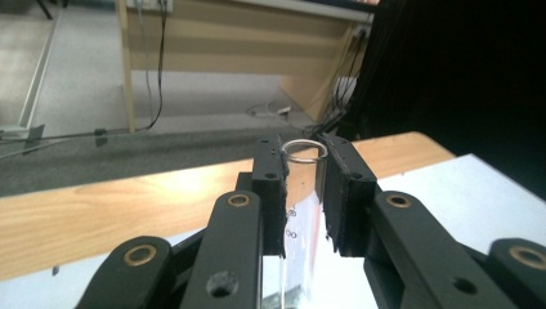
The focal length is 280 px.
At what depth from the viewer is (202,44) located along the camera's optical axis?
4.299 feet

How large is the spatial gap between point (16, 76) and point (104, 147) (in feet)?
2.983

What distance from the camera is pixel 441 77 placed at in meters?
1.141

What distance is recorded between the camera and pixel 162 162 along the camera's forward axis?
1326 mm

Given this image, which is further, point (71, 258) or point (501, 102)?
point (501, 102)

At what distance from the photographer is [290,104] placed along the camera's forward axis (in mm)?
2046

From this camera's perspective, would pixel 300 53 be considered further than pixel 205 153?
Yes

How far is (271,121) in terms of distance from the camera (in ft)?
6.007

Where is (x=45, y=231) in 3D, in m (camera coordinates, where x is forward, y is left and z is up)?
(0.241, 0.197, -0.067)

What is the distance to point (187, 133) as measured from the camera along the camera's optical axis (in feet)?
5.070

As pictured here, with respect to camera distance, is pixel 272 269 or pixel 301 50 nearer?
pixel 272 269

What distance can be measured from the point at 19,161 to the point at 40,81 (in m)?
0.758

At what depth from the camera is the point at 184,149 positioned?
143.1 cm

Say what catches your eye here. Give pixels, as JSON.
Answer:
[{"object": "glass test tube", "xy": [303, 213]}]

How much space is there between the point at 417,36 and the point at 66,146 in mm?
1636

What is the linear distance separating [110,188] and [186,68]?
1.178 meters

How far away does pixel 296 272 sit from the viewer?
0.096 metres

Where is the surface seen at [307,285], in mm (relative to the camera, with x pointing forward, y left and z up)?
(99, -12, -46)
